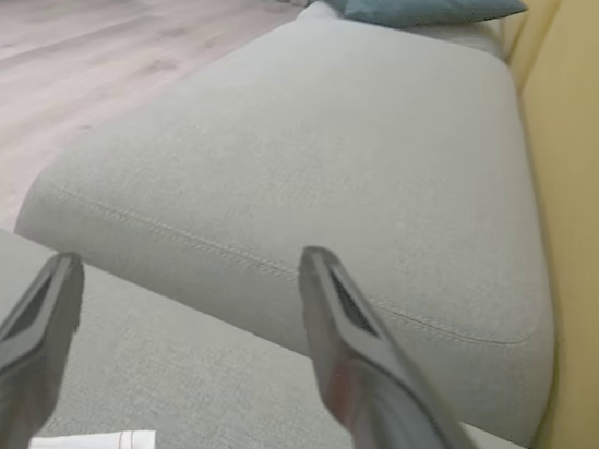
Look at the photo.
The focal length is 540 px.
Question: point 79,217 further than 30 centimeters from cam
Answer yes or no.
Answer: yes

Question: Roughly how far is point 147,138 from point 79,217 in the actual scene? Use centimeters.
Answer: 14.1 centimeters

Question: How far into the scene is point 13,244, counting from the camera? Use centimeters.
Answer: 40.3 centimeters

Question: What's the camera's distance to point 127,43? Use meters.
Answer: 2.178 meters

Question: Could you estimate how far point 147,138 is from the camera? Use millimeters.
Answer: 620 millimeters

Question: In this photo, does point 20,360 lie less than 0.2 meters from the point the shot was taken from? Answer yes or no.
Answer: yes

